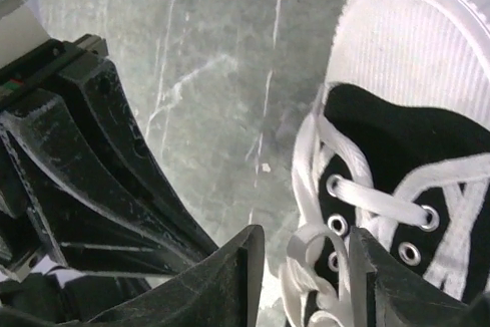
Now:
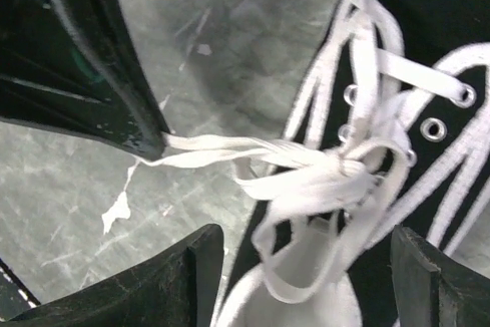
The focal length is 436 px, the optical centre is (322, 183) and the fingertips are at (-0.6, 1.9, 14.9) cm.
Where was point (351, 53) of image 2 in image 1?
[326, 186]
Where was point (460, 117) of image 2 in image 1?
[429, 241]
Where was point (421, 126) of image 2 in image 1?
[399, 251]
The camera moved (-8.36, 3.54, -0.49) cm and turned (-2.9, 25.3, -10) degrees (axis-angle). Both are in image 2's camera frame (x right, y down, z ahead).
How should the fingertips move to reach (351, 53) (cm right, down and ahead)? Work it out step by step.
Match in image 1: (326, 186)
Lens distortion: small
Without the rotation = (326, 186) rotated by (2.9, -25.3, 10) degrees = (123, 145)
Disparity in x = 123 − 351 = -228 px
Pixels from centre = 123 − 322 = -199 px
Depth = (focal length × move right − pixels from centre × move ahead) ÷ disparity = (436 × (-8.36) − (-199) × (-0.49)) ÷ (-228) = (-3644.96 − 97.51) ÷ (-228) = -3742.47 ÷ (-228) = 16.4 cm
Right of the camera = (x − centre x) × depth ÷ focal length = (351 − 322) × 16.4 ÷ 436 = 1.1 cm
Down from the camera = (y − centre y) × depth ÷ focal length = (53 − 183) × 16.4 ÷ 436 = -4.9 cm
From the fingertips = (right, down, depth) − fingertips = (1.1, -4.9, 16.4) − (-0.6, 1.9, 14.9) = (1.7, -6.8, 1.5) cm
If I closed now, would that point be between the fingertips? no
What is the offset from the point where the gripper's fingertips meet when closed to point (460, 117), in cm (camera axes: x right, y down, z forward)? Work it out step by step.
Match in image 1: (429, 241)
Lens distortion: small
Without the rotation = (429, 241) rotated by (2.9, -25.3, 10) degrees = (224, 219)
Disparity in x = 224 − 460 = -236 px
Pixels from centre = 224 − 322 = -98 px
Depth = (focal length × move right − pixels from centre × move ahead) ÷ disparity = (436 × (-8.36) − (-98) × (-0.49)) ÷ (-236) = (-3644.96 − 48.02) ÷ (-236) = -3692.98 ÷ (-236) = 15.6 cm
Right of the camera = (x − centre x) × depth ÷ focal length = (460 − 322) × 15.6 ÷ 436 = 4.9 cm
Down from the camera = (y − centre y) × depth ÷ focal length = (117 − 183) × 15.6 ÷ 436 = -2.4 cm
From the fingertips = (right, down, depth) − fingertips = (4.9, -2.4, 15.6) − (-0.6, 1.9, 14.9) = (5.5, -4.3, 0.7) cm
If I closed now, would that point be between the fingertips? no
